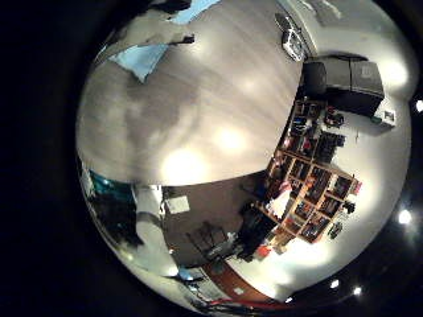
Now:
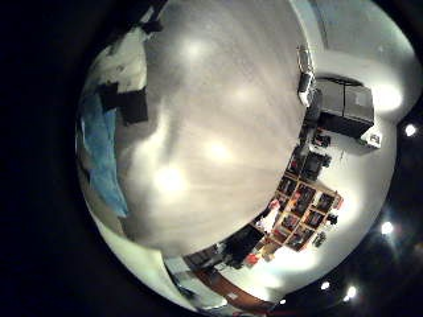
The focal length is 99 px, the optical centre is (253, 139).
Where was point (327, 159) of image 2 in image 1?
[341, 139]
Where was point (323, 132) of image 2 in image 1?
[335, 112]
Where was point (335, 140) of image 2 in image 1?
[348, 119]
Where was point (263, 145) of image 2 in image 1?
[242, 69]
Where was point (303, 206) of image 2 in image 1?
[318, 192]
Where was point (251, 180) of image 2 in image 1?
[233, 100]
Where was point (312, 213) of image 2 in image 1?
[328, 199]
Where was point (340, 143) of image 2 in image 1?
[353, 122]
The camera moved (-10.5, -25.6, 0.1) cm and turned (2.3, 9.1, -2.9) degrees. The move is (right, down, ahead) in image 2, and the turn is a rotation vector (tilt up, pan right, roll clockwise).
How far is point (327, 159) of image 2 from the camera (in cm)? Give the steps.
Match in image 1: (341, 139)
Lens distortion: too large to triangulate
Depth: about 151.5 cm
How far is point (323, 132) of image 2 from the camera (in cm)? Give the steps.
Match in image 1: (335, 112)
Lens distortion: too large to triangulate
Depth: about 195.2 cm
